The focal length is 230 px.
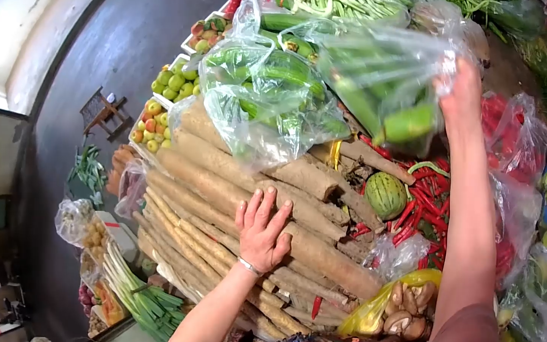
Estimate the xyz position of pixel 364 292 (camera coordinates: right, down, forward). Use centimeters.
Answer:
(16.5, 21.9, 35.9)

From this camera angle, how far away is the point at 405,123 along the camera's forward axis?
0.33m

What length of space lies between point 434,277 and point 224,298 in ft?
1.31

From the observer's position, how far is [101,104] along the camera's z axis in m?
1.26

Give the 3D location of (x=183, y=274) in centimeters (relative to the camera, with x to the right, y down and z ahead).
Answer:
(-22.9, 25.6, 50.8)

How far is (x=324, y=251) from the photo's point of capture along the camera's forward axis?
14.88 inches

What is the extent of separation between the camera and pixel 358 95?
382 mm

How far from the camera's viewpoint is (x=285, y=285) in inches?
17.05

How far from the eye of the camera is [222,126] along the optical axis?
0.34 m

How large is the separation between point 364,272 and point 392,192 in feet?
0.52

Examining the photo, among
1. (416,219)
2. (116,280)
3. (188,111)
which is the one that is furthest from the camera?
(116,280)

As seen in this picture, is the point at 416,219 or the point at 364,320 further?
the point at 416,219

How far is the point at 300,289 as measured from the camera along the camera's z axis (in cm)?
42.0

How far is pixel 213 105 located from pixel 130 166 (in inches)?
35.28

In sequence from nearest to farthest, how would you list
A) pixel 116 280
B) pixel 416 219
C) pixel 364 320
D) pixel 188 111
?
pixel 364 320 → pixel 416 219 → pixel 188 111 → pixel 116 280

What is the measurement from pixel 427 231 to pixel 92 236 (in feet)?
6.04

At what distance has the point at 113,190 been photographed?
1087 millimetres

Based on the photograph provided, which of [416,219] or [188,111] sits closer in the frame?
[416,219]

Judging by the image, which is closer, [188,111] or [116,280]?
[188,111]

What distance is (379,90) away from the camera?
35.3 centimetres

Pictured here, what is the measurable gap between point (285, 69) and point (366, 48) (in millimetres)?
169

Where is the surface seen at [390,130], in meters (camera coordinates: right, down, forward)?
(0.190, -0.069, 0.342)

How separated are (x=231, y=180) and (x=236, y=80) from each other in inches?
7.51
